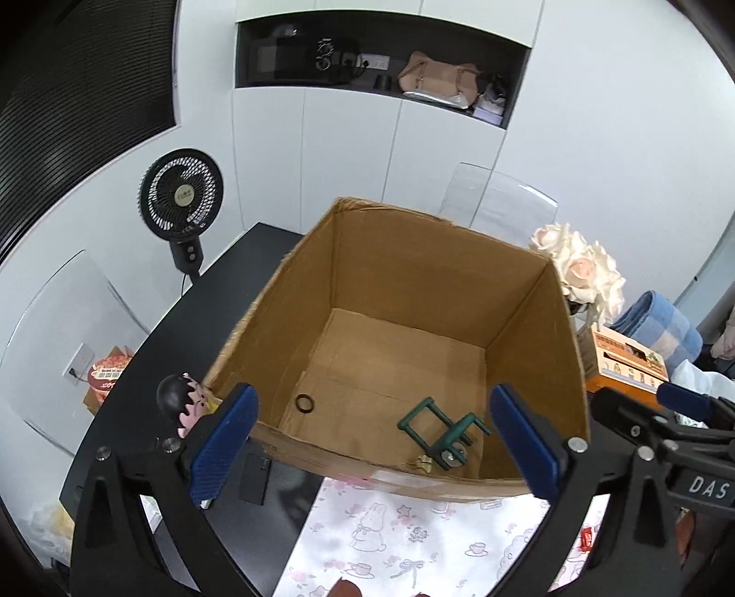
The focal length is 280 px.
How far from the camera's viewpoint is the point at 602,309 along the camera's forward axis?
0.33 m

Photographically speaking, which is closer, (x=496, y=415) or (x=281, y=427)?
(x=496, y=415)

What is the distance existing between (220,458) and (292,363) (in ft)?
0.96

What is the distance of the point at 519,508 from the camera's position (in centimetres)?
29.5

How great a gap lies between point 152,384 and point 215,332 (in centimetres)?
14.9

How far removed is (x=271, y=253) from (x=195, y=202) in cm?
26.1

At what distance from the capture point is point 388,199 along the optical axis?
123.3cm

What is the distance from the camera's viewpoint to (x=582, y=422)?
0.17 metres

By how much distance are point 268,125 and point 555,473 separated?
146.7 cm

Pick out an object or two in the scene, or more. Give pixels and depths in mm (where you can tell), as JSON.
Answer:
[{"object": "green clamp", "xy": [441, 427]}, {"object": "doll", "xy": [184, 404], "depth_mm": 249}, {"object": "box", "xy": [404, 294], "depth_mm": 420}]

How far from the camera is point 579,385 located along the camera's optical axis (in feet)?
0.65

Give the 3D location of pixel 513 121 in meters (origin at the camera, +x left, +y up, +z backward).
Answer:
(-0.526, 0.692, -0.813)

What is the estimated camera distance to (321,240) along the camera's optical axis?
1.095 feet

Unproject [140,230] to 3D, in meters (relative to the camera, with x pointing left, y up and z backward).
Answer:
(0.958, 0.298, -0.834)

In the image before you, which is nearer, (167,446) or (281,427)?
(167,446)

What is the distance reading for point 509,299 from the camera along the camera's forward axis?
374 millimetres

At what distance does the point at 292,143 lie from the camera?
3.713 feet

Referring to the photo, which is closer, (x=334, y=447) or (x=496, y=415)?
(x=496, y=415)
